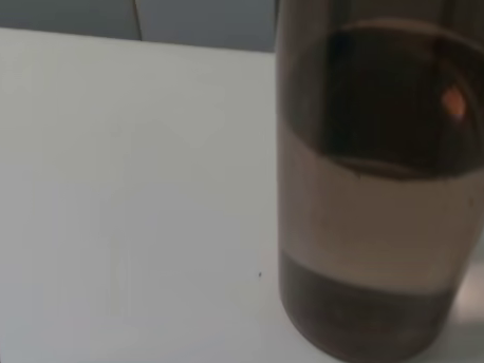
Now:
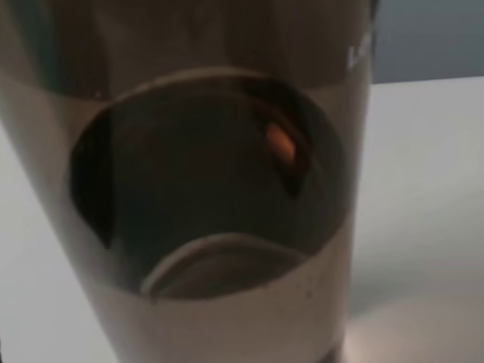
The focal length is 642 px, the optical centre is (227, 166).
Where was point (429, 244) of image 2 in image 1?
out of view
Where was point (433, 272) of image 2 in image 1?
out of view
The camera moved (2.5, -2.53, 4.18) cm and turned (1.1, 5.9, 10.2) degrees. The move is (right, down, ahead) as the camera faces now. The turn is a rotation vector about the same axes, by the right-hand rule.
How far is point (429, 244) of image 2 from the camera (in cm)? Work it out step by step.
Match in image 1: out of view, so can't triangulate
Depth ≈ 25.2 cm
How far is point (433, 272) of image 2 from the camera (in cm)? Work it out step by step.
Match in image 1: out of view, so can't triangulate
Depth ≈ 24.3 cm
